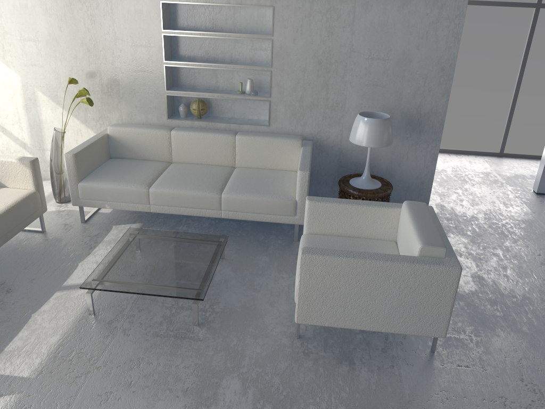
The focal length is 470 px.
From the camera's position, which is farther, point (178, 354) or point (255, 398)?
point (178, 354)

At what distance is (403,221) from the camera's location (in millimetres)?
2768

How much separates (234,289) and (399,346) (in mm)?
1085

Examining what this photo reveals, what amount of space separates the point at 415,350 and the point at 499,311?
74cm

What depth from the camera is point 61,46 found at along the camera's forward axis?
4098 millimetres

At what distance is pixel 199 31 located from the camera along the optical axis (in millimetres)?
3921

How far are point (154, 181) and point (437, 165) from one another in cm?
336

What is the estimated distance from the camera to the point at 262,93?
4.24 meters

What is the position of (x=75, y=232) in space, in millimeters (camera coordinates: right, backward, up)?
(-1549, -3707, -219)

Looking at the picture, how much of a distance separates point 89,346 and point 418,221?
1.92 metres

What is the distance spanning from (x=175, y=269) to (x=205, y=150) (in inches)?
57.2

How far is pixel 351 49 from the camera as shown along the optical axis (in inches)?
152

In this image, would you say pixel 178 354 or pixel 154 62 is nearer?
pixel 178 354

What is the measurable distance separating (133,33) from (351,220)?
249cm

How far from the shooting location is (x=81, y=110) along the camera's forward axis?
4.32 meters

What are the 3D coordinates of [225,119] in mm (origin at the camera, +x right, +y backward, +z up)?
(-430, -4357, 789)

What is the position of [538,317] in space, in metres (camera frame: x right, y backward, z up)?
(1.66, -2.95, -0.70)

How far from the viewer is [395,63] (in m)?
3.86

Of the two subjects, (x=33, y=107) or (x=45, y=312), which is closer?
(x=45, y=312)

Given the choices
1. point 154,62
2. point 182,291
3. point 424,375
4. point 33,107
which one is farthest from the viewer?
point 33,107

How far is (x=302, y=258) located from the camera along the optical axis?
7.81ft

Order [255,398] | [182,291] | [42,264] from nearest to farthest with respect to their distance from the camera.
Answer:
[255,398], [182,291], [42,264]

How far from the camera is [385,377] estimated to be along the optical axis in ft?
7.99
